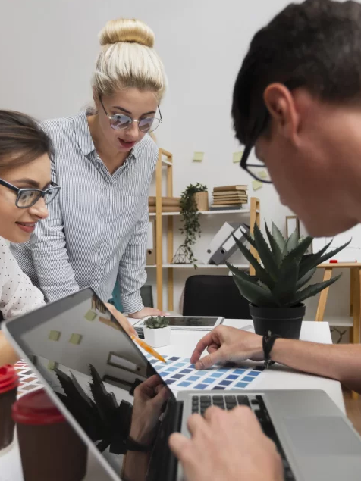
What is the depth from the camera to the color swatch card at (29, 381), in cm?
91.7
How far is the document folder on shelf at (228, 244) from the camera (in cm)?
324.0
